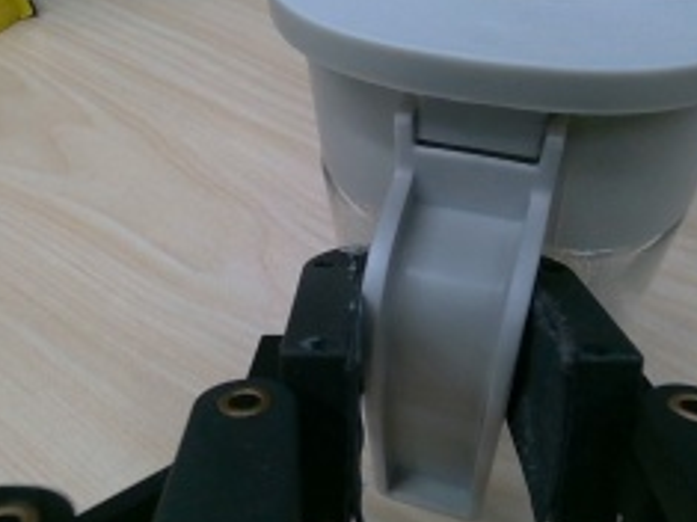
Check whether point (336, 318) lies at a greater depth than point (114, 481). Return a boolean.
False
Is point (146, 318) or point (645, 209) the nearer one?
Point (645, 209)
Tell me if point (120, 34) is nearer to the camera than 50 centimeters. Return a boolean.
True
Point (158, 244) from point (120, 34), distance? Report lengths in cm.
12 centimeters
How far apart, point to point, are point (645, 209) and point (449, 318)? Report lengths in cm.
3 centimeters
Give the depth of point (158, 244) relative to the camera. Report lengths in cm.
21 centimeters
